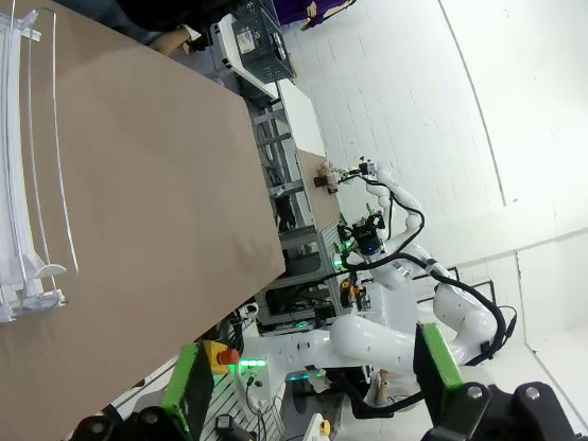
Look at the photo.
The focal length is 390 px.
distance from the dispenser located at x=4, y=162 to the spot at x=338, y=426 is roughly 3.60 m
In this image, the spot at x=495, y=232 is behind the spot at x=118, y=410 by roughly 2.78 m.
The dispenser located at x=4, y=162 has a depth from the camera of 0.35 m.
